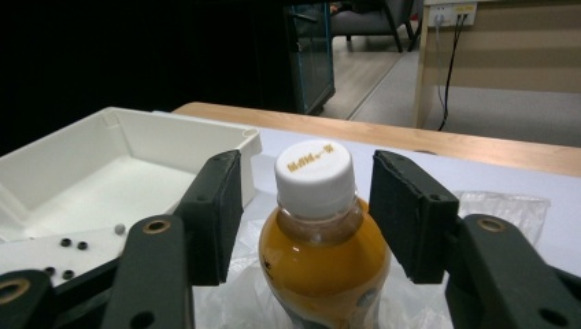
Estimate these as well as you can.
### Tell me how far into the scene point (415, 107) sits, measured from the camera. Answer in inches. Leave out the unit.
60.4

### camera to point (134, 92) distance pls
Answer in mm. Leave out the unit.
1324

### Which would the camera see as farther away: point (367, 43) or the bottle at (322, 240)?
point (367, 43)

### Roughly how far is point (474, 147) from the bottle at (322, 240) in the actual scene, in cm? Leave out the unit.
38.4

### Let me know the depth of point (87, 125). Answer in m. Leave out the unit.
0.436

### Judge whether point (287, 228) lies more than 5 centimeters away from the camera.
Yep.

